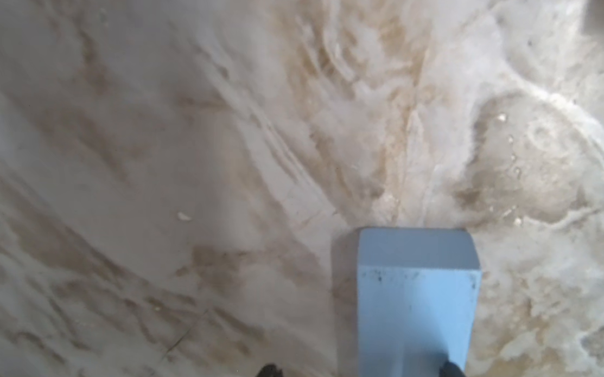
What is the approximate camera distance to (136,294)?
122 millimetres

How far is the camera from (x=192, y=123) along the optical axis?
91 mm

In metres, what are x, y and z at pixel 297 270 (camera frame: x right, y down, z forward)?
(-0.001, 0.022, 0.106)

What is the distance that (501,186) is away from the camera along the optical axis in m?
0.082

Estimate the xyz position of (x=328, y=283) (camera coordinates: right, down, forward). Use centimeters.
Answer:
(0.8, 2.5, 10.6)

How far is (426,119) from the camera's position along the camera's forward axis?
0.257ft

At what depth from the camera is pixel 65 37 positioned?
87 millimetres

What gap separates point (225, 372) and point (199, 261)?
4.5cm

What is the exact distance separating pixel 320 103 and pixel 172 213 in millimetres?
50

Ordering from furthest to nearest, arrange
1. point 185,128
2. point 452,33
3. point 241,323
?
point 241,323, point 185,128, point 452,33

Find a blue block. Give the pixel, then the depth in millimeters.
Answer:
(412,322), 86 millimeters

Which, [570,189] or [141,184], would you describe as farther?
[141,184]

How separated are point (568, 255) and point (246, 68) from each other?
0.302 feet

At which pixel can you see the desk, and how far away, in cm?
(129,118), 9.3 cm

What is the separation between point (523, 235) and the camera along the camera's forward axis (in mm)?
87

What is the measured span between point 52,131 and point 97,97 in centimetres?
1.6

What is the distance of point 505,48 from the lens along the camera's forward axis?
2.67 inches

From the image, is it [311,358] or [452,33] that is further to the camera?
[311,358]

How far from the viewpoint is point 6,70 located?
93mm
